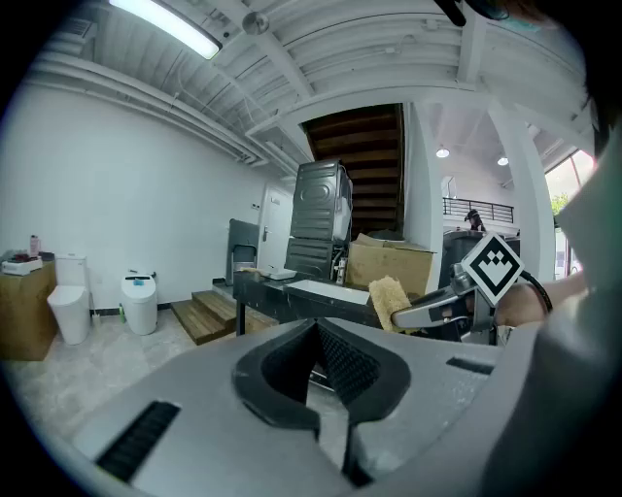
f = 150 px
> From this vantage point, how far off is the point at x=358, y=151? Answer in a sentence.
The camera sees the point at x=358, y=151 at a depth of 6.3 feet.
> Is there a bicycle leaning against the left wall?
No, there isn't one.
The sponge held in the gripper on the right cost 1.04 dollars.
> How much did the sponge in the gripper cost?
The sponge cost 1.04 dollars.
> Tell me which of the point at x=197, y=182 and the point at x=387, y=122 is more distant from the lens. Answer in a sentence.
Between the point at x=197, y=182 and the point at x=387, y=122, the object deeper in the scene is the point at x=197, y=182.
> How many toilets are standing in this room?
There are two toilets.
> Depth reading at the point at x=197, y=149? Answer in a sentence.
The distance between the lens and the point at x=197, y=149 is 5.4 feet.
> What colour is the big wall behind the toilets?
The wall behind the toilets is white.
> Can you see whether the scrubber at x=388, y=300 or the point at x=199, y=334 is farther from the camera? Answer in a sentence.
Of the scrubber at x=388, y=300 and the point at x=199, y=334, the one farther from the camera is the point at x=199, y=334.
